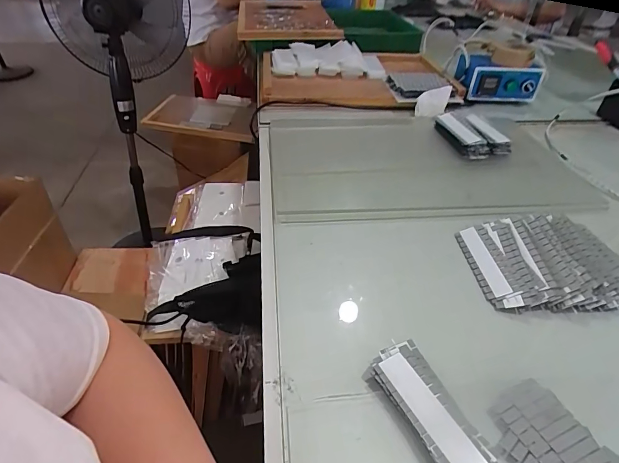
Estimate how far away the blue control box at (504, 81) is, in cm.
95.2
